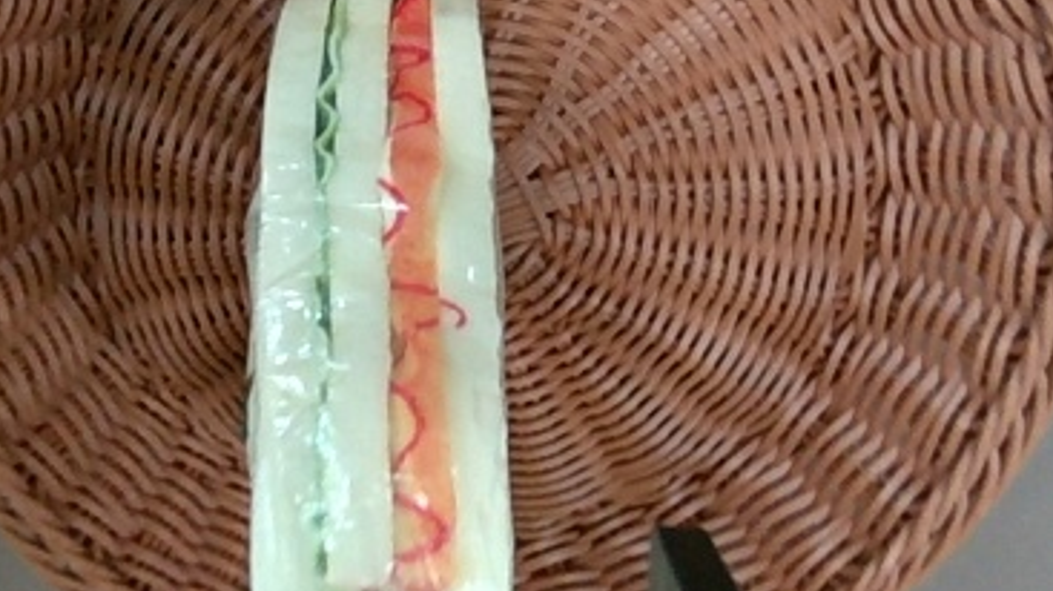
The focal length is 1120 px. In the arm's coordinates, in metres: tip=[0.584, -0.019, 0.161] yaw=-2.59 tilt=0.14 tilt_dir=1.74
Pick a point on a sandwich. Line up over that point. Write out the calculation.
Sandwich: pixel (377, 345)
Where the gripper would land: (363, 373)
Offset right in the image: about 0.002 m
Offset up in the image: about 0.003 m
Image right, in the arm's axes = (cos(yaw), sin(yaw)) = (cos(-2.59), sin(-2.59)) = (-0.852, -0.524)
Image up, in the arm's axes = (-sin(yaw), cos(yaw)) = (0.524, -0.852)
Move = offset right * image right + offset up * image up = 0.002 * (-0.852, -0.524) + 0.003 * (0.524, -0.852) = (0.000, -0.004) m
Goal = tip + move = (0.584, -0.019) + (0.000, -0.004) = (0.584, -0.023) m
Distance to move = sqrt(0.000^2 + (-0.004)^2) = 0.004 m
Already lined up (within 0.02 m)? 0.004 < 0.02, so yes
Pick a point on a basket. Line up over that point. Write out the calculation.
Basket: pixel (778, 58)
Where the gripper would land: (363, 373)
Offset right in the image: about 0.100 m
Offset up in the image: about 0.045 m
Image right, in the arm's axes = (cos(yaw), sin(yaw)) = (cos(-2.59), sin(-2.59)) = (-0.852, -0.524)
Image up, in the arm's axes = (-sin(yaw), cos(yaw)) = (0.524, -0.852)
Move = offset right * image right + offset up * image up = 0.100 * (-0.852, -0.524) + 0.045 * (0.524, -0.852) = (-0.062, -0.091) m
Goal = tip + move = (0.584, -0.019) + (-0.062, -0.091) = (0.522, -0.110) m
Distance to move = sqrt((-0.062)^2 + (-0.091)^2) = 0.110 m
Already lined up (within 0.02 m)? 0.110 >= 0.02, so no
